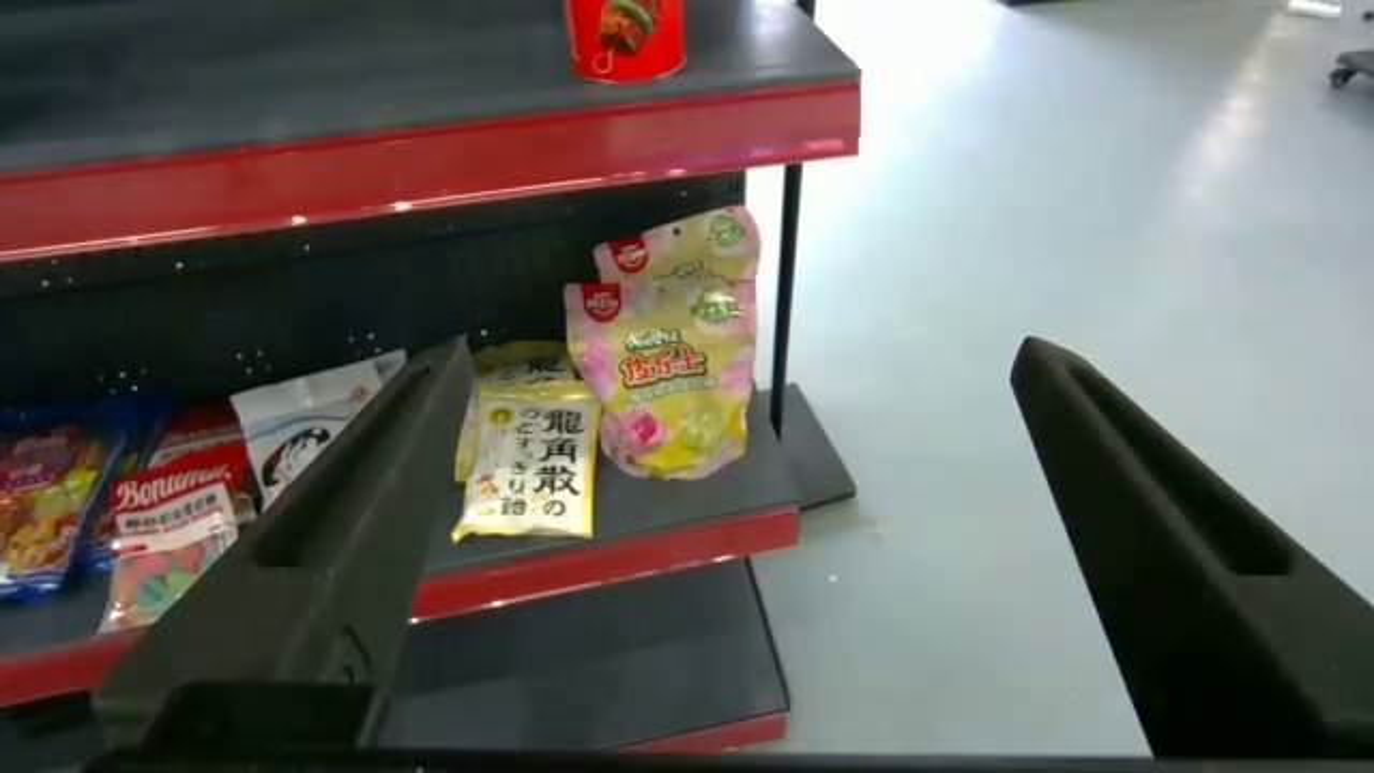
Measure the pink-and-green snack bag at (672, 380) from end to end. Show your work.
True span ≈ 15.2 cm
Endpoints: (585, 380), (750, 380)
Span in the image = 750 - 585 = 165 px
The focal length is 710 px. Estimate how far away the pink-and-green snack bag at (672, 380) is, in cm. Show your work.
Distance from the camera = focal length · true span / span in the image = 710 · 15.2 / 165 = 65.4 cm
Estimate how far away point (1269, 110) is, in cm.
236.4
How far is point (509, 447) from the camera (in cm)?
71.1
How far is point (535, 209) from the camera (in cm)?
72.9
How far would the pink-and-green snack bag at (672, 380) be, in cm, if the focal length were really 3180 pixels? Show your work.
Distance from the camera = focal length · true span / span in the image = 3180 · 15.2 / 165 = 292.9 cm
